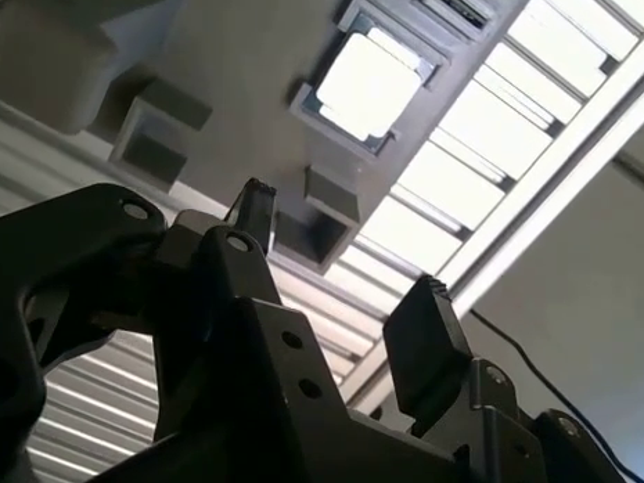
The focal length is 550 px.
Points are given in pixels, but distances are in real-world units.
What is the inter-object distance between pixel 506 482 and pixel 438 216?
26.7 centimetres

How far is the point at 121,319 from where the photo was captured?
99 millimetres

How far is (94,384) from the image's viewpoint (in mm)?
397

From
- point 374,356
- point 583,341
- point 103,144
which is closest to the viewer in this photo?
point 103,144

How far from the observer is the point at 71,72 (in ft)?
0.501

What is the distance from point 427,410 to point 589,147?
25.2 cm

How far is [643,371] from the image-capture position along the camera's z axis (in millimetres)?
1509

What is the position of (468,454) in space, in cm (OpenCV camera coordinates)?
(2.5, 3.6, 9.0)

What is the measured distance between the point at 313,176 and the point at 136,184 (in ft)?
0.348

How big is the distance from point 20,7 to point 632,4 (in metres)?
0.278

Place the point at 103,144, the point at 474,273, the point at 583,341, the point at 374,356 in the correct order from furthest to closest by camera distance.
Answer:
the point at 583,341 > the point at 374,356 > the point at 474,273 > the point at 103,144

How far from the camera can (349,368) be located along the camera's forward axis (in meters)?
0.393

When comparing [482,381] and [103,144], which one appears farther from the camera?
[103,144]

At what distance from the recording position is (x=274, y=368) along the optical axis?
77 millimetres

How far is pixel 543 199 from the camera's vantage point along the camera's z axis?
330 millimetres

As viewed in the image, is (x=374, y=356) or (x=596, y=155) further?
(x=374, y=356)

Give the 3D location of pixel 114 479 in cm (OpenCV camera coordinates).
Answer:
(-2.4, 2.8, 6.2)

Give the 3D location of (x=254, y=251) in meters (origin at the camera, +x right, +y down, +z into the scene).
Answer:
(-0.014, 0.002, 0.110)

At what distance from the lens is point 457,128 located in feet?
1.016

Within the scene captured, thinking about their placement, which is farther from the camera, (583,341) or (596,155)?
(583,341)

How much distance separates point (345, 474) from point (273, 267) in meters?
0.288

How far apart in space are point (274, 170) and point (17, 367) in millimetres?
256

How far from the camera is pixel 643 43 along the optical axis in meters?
0.289
